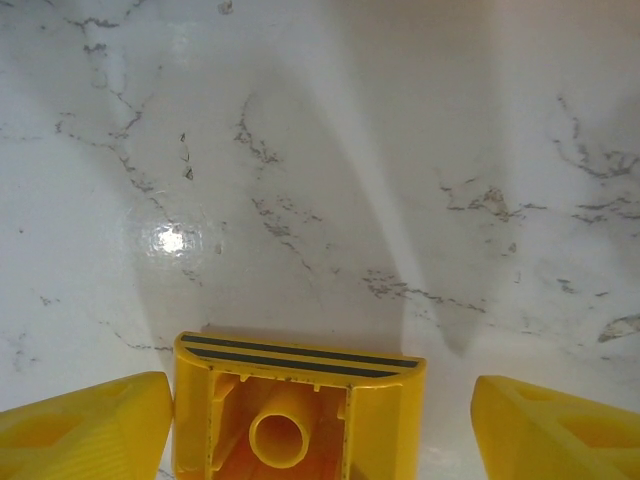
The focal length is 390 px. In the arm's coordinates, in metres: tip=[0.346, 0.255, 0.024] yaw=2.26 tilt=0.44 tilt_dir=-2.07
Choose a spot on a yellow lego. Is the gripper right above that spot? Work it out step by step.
Yellow lego: pixel (295, 410)
Spot straight below the gripper: (322, 395)
Gap right in the image ≈ -0.005 m
Gap up in the image ≈ 0.000 m
Image right, in the arm's axes = (cos(yaw), sin(yaw)) = (cos(2.26), sin(2.26)) = (-0.636, 0.772)
Image up, in the arm's axes = (-sin(yaw), cos(yaw)) = (-0.772, -0.636)
Move = gap right × image right + gap up × image up = -0.005 × (-0.636, 0.772) + 0.000 × (-0.772, -0.636) = (0.003, -0.004) m
New position = tip + move = (0.346, 0.255) + (0.003, -0.004) = (0.349, 0.251) m
Distance to move = √(0.003² + (-0.004)²) = 0.005 m
Lined up (within 0.02 m)? 0.005 < 0.02, so yes
